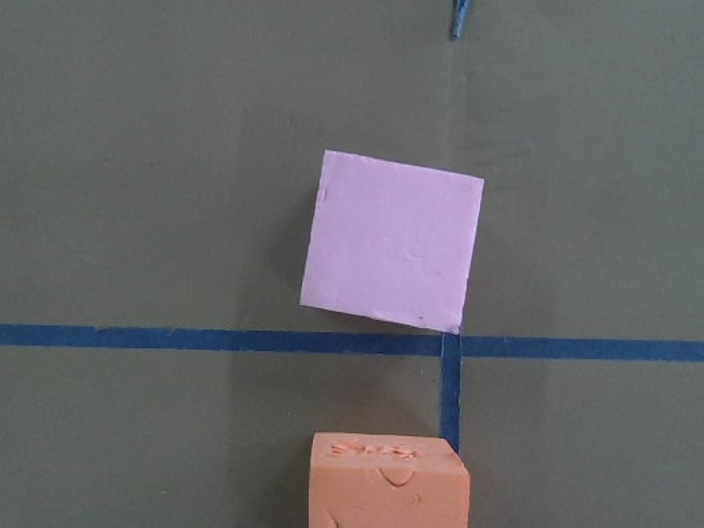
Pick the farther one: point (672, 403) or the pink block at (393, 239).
Point (672, 403)
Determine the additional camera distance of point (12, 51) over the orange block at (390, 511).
6.7 cm
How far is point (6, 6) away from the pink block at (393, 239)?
21.4 cm
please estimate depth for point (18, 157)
29.1 cm
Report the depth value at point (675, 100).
30.3 cm
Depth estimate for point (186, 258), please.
29.3 cm
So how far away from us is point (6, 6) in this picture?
29.0 cm
